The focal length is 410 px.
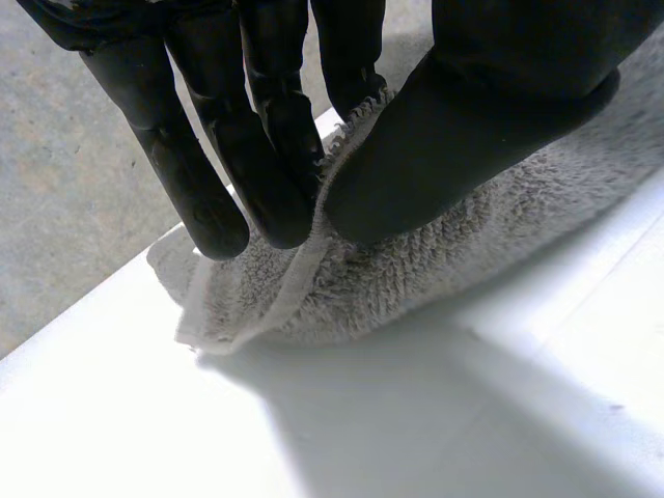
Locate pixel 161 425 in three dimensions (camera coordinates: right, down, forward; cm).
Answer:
(-9.4, 9.5, 22.2)

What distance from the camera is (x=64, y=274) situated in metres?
0.54

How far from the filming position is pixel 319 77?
2.084 ft

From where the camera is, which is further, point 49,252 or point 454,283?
point 49,252

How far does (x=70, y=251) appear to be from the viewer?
0.54 meters

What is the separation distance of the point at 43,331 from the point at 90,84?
324 millimetres

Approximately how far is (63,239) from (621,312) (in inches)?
23.71

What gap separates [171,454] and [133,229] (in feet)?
1.44

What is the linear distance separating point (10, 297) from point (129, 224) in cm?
16.9

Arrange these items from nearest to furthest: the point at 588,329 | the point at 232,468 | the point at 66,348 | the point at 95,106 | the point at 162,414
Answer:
1. the point at 588,329
2. the point at 232,468
3. the point at 162,414
4. the point at 66,348
5. the point at 95,106

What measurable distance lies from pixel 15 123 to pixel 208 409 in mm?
479

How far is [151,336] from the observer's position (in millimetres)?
320

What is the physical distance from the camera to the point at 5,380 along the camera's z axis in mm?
449

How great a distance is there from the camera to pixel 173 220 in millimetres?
587

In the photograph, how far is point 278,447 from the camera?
165 millimetres

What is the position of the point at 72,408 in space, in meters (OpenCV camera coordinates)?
(-0.193, 0.115, 0.298)

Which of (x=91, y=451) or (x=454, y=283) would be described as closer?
(x=454, y=283)

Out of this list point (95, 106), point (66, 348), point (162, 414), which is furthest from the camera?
point (95, 106)

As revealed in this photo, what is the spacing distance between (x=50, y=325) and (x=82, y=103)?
291 millimetres

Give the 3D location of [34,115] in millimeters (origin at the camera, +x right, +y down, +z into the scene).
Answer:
(-362, -166, 489)

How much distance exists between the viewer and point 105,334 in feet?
1.26

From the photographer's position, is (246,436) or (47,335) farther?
(47,335)

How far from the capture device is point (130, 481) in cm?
19.9
